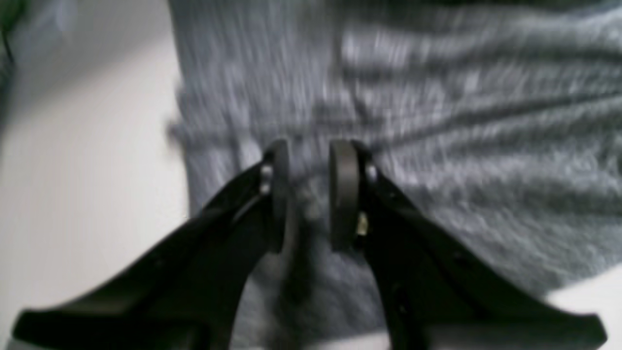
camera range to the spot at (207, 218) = 7.5 cm
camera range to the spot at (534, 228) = 10.7 cm
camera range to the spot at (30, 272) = 22.0 cm
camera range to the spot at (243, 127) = 16.9 cm
